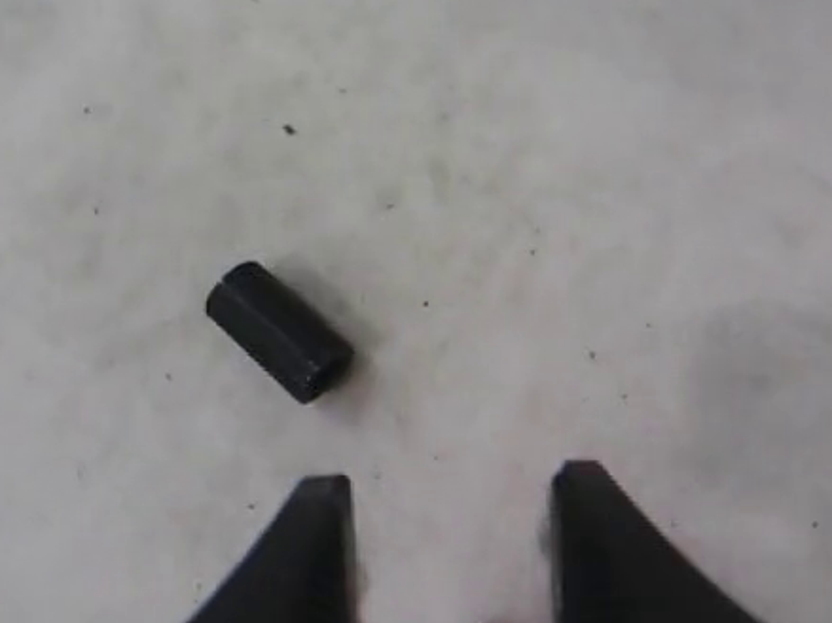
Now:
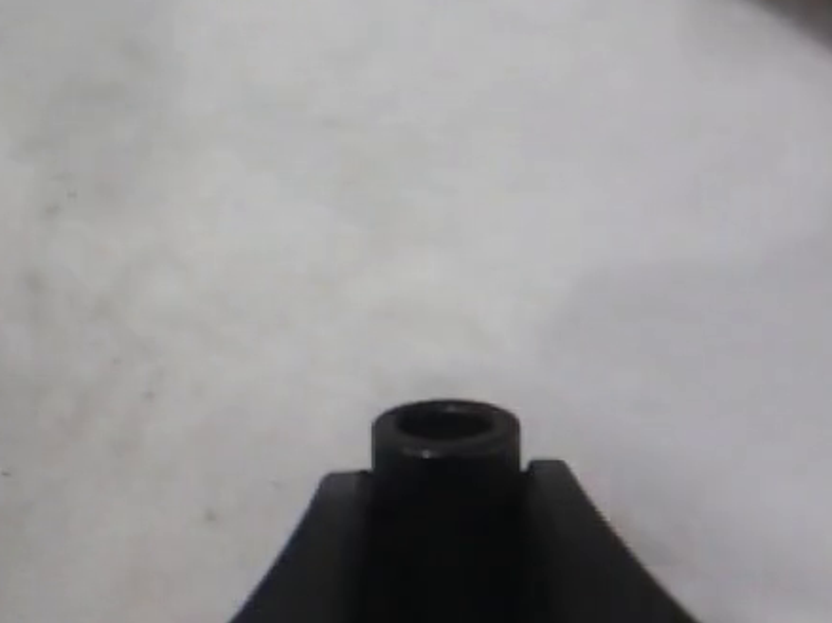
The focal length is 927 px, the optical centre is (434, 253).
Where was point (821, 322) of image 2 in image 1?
out of view
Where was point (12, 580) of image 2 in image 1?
[422, 415]
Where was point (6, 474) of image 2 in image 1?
[416, 327]
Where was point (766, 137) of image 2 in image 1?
out of view
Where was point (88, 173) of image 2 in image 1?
[473, 78]
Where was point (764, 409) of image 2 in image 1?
out of view
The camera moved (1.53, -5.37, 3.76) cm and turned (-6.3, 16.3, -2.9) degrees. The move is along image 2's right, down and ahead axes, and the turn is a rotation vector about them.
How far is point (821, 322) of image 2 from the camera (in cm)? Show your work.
Same point in image 1: out of view, so can't triangulate
Depth by eye ≈ 18.0 cm
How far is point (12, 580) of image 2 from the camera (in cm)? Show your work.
Same point in image 1: (422, 415)
Lens distortion: small
With the camera's turn undone = (422, 415) rotated by (6.3, -16.3, 2.9) degrees = (146, 308)
Disparity in y = 308 - 580 = -272 px
Pixels from centre = 308 - 253 = 55 px
Depth = (focal length · move down - pixels from centre · move ahead) / disparity = (927 · (-5.37) - 55 · 3.76) / (-272) = (-4977.99 - 206.8) / (-272) = -5184.79 / (-272) = 19.1 cm
